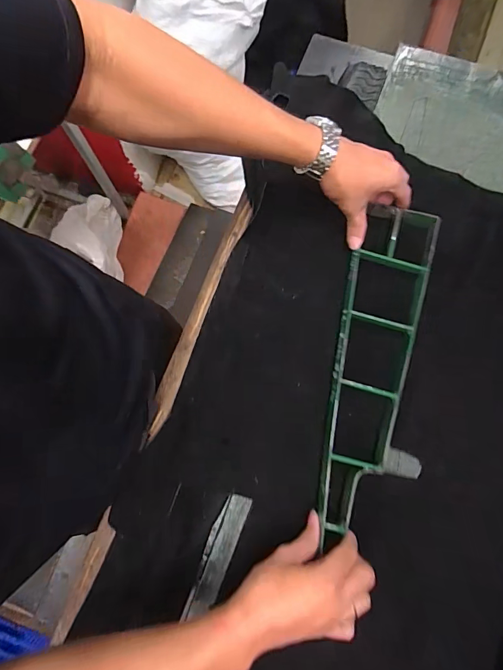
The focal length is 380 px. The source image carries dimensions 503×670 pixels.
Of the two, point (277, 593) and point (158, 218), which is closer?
point (277, 593)

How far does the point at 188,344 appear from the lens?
514 mm

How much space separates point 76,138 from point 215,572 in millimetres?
1337

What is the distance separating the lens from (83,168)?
1742 mm

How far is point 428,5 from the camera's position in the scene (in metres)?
1.731

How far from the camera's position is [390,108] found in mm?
577

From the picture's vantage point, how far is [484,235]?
54.6 centimetres

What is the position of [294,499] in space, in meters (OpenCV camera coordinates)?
(0.051, 0.195, 0.448)

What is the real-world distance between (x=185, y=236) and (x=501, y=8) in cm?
181.0

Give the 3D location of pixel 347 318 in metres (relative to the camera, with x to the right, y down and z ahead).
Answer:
(0.120, -0.021, 0.475)

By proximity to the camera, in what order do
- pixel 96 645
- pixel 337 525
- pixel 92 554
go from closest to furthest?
1. pixel 96 645
2. pixel 337 525
3. pixel 92 554

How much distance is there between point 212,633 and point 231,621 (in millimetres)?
18

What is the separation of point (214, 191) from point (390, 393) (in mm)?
1379

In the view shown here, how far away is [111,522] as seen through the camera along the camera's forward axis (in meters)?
0.453

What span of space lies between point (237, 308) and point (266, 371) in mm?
95

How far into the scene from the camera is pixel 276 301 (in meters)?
0.522

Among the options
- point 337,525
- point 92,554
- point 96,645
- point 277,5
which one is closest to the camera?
point 96,645

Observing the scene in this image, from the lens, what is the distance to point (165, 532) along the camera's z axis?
1.511ft

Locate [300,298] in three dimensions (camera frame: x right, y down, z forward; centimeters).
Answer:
(6.7, -5.0, 52.0)

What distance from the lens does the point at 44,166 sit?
1.709 m

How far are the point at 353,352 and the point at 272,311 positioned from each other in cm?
12.3

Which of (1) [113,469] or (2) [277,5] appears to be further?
(2) [277,5]

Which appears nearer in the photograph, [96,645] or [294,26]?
[96,645]
